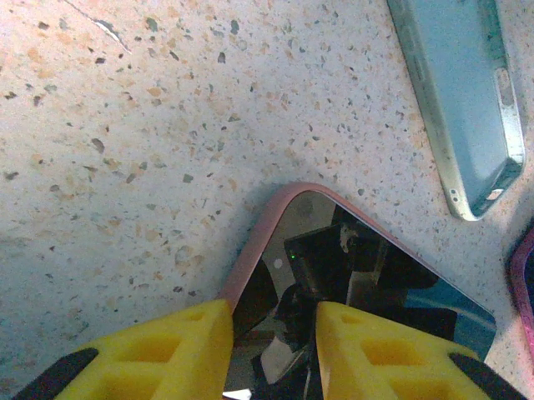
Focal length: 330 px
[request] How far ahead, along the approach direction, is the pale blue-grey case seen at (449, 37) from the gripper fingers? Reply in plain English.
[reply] Roughly 11.9 centimeters.
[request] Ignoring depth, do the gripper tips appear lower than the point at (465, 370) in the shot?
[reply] Nope.
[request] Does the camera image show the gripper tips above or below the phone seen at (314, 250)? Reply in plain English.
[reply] The gripper tips appear below the phone seen at (314, 250) in the camera image.
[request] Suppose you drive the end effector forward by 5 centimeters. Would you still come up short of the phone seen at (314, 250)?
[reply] Nope.
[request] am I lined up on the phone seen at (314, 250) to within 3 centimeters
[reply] Yep.
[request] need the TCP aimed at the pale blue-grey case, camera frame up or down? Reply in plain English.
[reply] Go up to aim at the pale blue-grey case.
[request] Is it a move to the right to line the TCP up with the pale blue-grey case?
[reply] Yep.
